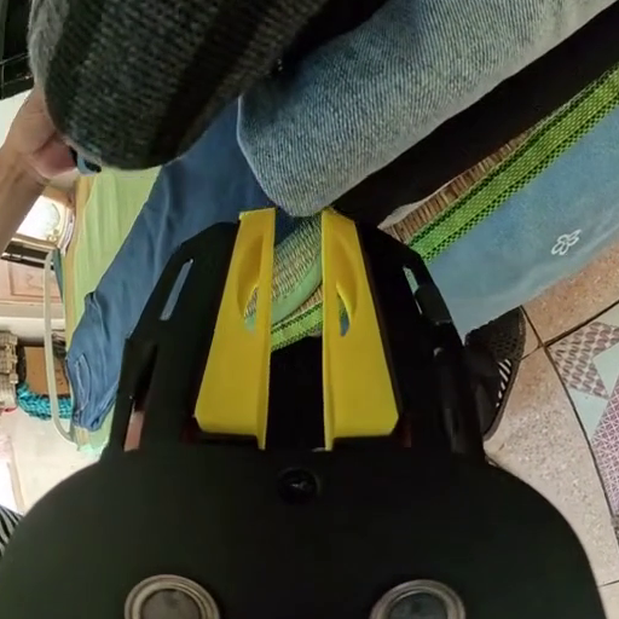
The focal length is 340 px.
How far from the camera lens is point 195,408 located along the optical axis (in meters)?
0.067

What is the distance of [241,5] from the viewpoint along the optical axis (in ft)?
0.162

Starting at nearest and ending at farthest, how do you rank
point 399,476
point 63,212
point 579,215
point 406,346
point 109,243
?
point 399,476, point 406,346, point 579,215, point 109,243, point 63,212

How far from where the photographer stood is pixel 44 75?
0.054 m

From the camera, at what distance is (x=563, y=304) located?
2.115ft

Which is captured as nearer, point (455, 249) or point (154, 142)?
point (154, 142)

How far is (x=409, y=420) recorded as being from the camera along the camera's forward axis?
0.221 ft

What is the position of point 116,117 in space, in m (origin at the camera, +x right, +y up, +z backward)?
(-0.046, 0.043, -0.063)

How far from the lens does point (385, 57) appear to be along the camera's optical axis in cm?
8.6

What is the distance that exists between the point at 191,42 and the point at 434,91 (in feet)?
0.244

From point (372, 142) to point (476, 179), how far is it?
10.2 cm

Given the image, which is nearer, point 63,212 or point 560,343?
point 560,343

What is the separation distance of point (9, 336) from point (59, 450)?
4.263 feet

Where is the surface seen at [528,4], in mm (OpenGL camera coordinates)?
(69, 85, -60)

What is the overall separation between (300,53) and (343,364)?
0.344ft

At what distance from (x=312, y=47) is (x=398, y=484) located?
0.129 m

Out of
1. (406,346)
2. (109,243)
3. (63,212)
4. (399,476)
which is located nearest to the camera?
(399,476)

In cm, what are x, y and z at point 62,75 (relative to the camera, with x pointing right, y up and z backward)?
(-5.9, 5.1, -5.3)

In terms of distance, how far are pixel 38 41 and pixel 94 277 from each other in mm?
784

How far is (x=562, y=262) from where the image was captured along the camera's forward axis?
0.238 meters

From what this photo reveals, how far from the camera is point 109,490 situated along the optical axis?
0.049 metres

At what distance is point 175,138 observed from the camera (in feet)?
0.255

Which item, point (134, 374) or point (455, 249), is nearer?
point (134, 374)
